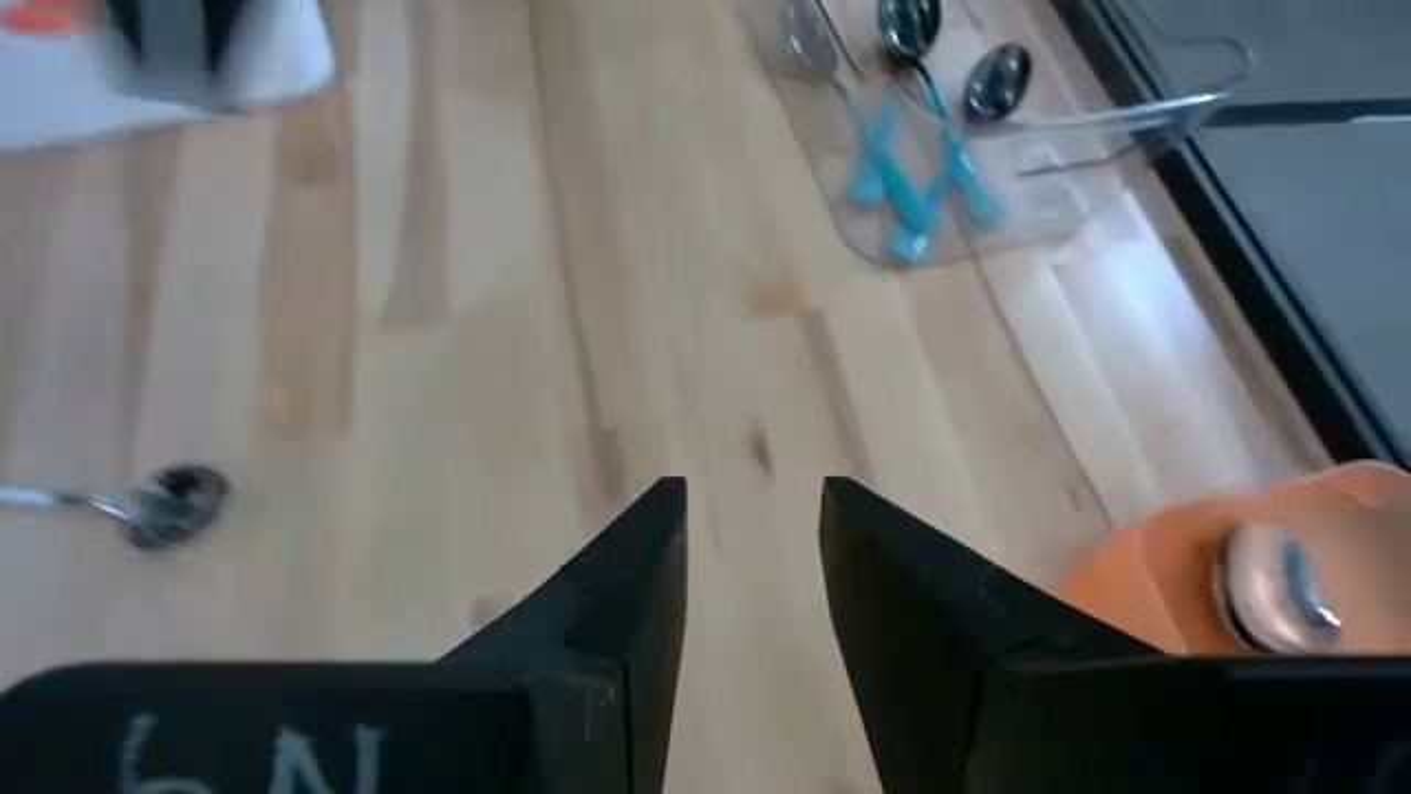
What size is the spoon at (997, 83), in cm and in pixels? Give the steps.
Real size: about 4.3 cm
Edge pixels: (997, 47), (997, 120)
Size in pixels = 120 - 47 = 73 px
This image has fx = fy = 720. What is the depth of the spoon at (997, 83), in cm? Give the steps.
Depth = focal length * real size / size in pixels = 720 * 4.3 / 73 = 42.4 cm
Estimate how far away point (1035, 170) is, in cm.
41.2
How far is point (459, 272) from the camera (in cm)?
34.7
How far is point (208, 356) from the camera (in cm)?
31.6
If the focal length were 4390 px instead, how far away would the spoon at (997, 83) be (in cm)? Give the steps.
Depth = focal length * real size / size in pixels = 4390 * 4.3 / 73 = 258.6 cm
